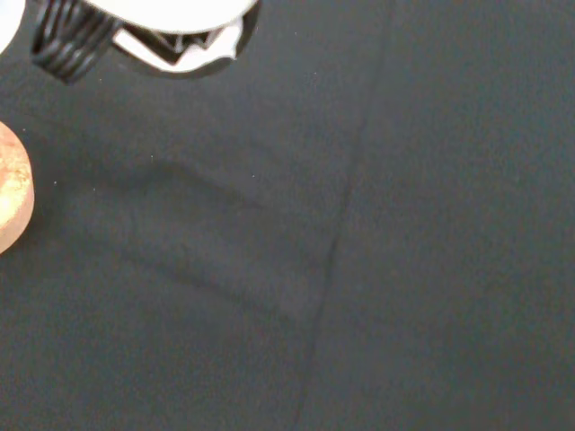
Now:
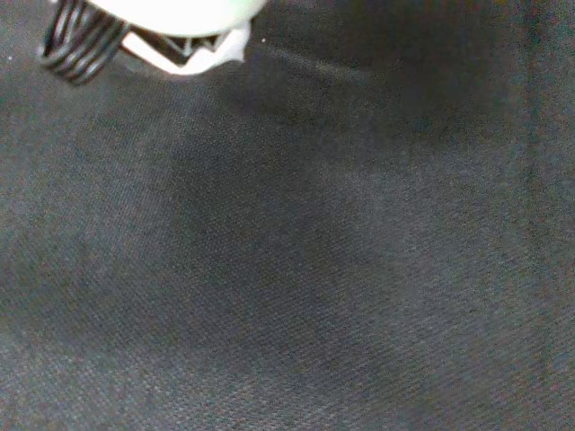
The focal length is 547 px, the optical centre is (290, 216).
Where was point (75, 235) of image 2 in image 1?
[180, 242]
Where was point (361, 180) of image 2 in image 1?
[279, 243]
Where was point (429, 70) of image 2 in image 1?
[308, 205]
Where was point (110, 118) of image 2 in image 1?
[192, 196]
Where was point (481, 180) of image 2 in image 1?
[316, 251]
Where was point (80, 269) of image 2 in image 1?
[183, 255]
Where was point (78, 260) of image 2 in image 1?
[182, 251]
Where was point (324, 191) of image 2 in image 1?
[266, 244]
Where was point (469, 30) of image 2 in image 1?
[325, 191]
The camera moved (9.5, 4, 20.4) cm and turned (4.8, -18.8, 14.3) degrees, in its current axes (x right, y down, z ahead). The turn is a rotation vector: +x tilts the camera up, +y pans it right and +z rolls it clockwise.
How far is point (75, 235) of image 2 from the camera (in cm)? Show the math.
In image 1: (180, 242)
Lens distortion: small
With the camera's turn undone = (180, 242) rotated by (-4.8, 18.8, -14.3) degrees = (375, 292)
Shift in x = 375 - 75 = 300 px
Pixels from centre = 375 - 290 = 85 px
Depth = (focal length * move right - pixels from centre * move ahead) / shift = (547 * 9.5 - 85 * 20.4) / 300 = (5196.5 - 1734) / 300 = 3462.5 / 300 = 11.5 cm
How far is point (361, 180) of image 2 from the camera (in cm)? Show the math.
In image 1: (279, 243)
Lens distortion: small
With the camera's turn undone = (279, 243) rotated by (-4.8, 18.8, -14.3) degrees = (476, 270)
Shift in x = 476 - 361 = 115 px
Pixels from centre = 476 - 290 = 186 px
Depth = (focal length * move right - pixels from centre * move ahead) / shift = (547 * 9.5 - 186 * 20.4) / 115 = (5196.5 - 3794.4) / 115 = 1402.1 / 115 = 12.2 cm
